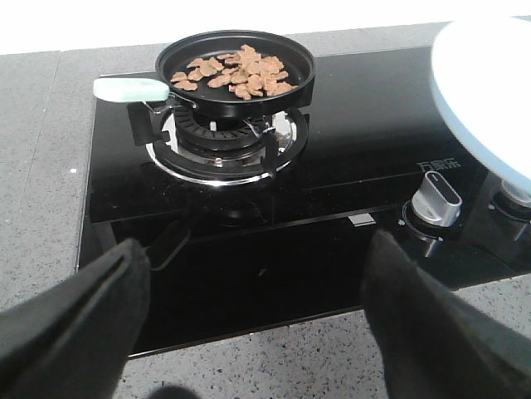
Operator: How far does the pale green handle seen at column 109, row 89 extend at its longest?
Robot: 62 millimetres.
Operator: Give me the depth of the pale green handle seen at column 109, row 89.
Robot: Its depth is about 314 millimetres.
